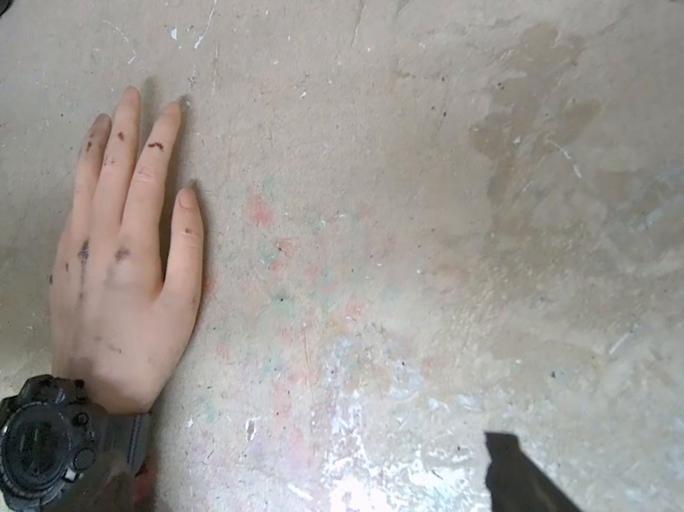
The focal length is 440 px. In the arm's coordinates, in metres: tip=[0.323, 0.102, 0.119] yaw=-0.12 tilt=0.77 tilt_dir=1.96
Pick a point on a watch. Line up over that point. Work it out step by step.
Watch: pixel (42, 447)
Going straight down, the gripper lands at: (419, 395)
Gap right in the image ≈ -0.159 m
Gap up in the image ≈ -0.024 m
Image right, in the arm's axes = (cos(yaw), sin(yaw)) = (cos(-0.12), sin(-0.12)) = (0.993, -0.120)
Image up, in the arm's axes = (-sin(yaw), cos(yaw)) = (0.120, 0.993)
Move = gap right × image right + gap up × image up = -0.159 × (0.993, -0.120) + (-0.024) × (0.120, 0.993) = (-0.161, -0.005) m
Target = tip + move = (0.323, 0.102) + (-0.161, -0.005) = (0.162, 0.097) m
Length of the move = √((-0.161)² + (-0.005)²) = 0.161 m
Lined up already (within 0.02 m)? 0.161 ≥ 0.02, so no
